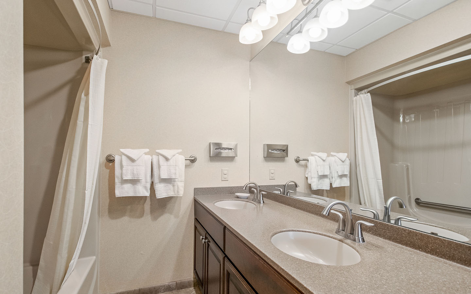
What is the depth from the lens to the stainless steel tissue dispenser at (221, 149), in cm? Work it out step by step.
Opposite edges: (209, 148), (237, 148)
Physical size parallel to the image plane ≈ 25.6 cm
Apparent size = 237 − 209 = 28 px
Focal length ≈ 230 px
Distance from the camera = focal length × physical size ÷ apparent size = 230 × 25.6 ÷ 28 = 210.3 cm
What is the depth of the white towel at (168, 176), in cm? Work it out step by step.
Opposite edges: (159, 154), (159, 198)
Physical size parallel to the image plane ≈ 35.3 cm
Apparent size = 198 − 154 = 44 px
Distance from the camera = focal length × physical size ÷ apparent size = 230 × 35.3 ÷ 44 = 184.5 cm
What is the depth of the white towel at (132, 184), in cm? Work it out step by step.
Opposite edges: (122, 154), (122, 197)
Physical size parallel to the image plane ≈ 32.1 cm
Apparent size = 197 − 154 = 43 px
Distance from the camera = focal length × physical size ÷ apparent size = 230 × 32.1 ÷ 43 = 171.7 cm
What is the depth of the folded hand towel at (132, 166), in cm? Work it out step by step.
Opposite edges: (134, 149), (134, 180)
Physical size parallel to the image plane ≈ 23.1 cm
Apparent size = 180 − 149 = 31 px
Distance from the camera = focal length × physical size ÷ apparent size = 230 × 23.1 ÷ 31 = 171.4 cm
